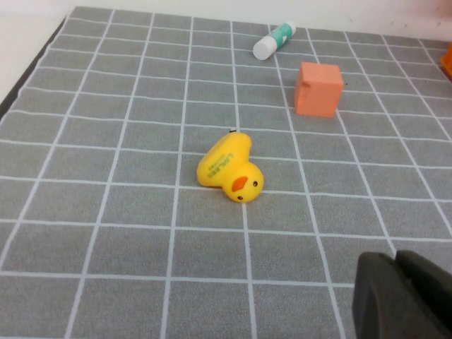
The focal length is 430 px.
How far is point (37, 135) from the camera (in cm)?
34.0
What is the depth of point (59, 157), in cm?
32.5
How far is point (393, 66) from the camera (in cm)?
51.5
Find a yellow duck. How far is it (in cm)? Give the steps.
Pixel: (227, 169)
Edge pixels: (207, 151), (264, 179)
Size in pixels = √((264 − 207)² + (179 − 151)²) = 64 px
Real size ≈ 4.5 cm
Depth = focal length × real size ÷ size in pixels = 430 × 4.5 ÷ 64 = 30.2 cm
